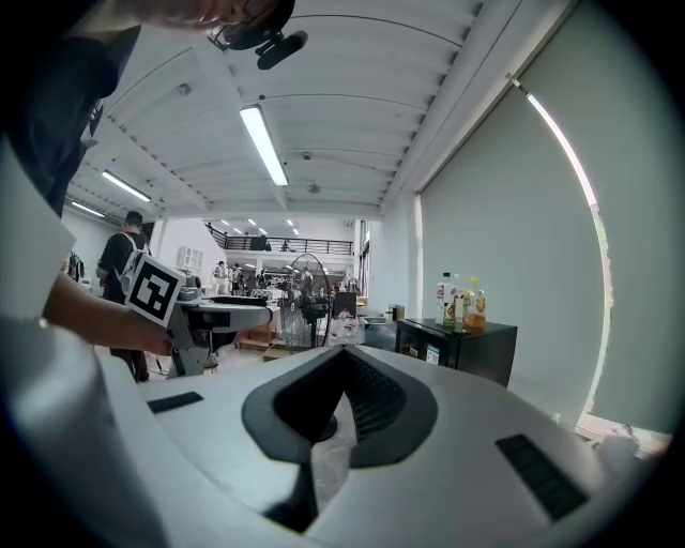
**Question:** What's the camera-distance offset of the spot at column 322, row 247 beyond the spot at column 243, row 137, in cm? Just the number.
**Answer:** 429

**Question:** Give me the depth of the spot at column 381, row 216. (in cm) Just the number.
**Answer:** 317

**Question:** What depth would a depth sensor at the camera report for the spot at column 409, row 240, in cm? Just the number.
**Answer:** 202

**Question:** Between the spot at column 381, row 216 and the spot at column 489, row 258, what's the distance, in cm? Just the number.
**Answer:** 243

